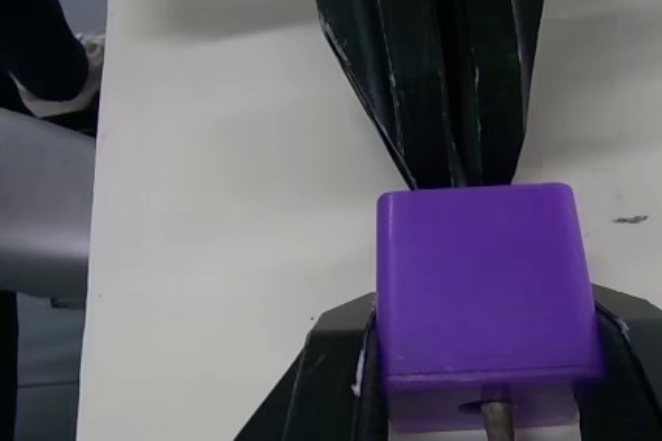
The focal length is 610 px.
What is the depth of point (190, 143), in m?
0.12
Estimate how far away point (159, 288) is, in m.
0.11
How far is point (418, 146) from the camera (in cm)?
8.5
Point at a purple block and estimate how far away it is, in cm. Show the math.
Pixel: (485, 291)
Endpoints: (376, 313), (592, 301)
Size in the image = √((592 - 376)² + (313 - 301)²) = 216 px
Real size ≈ 2.8 cm
Depth = focal length × real size / size in the image = 610 × 2.8 / 216 = 7.9 cm
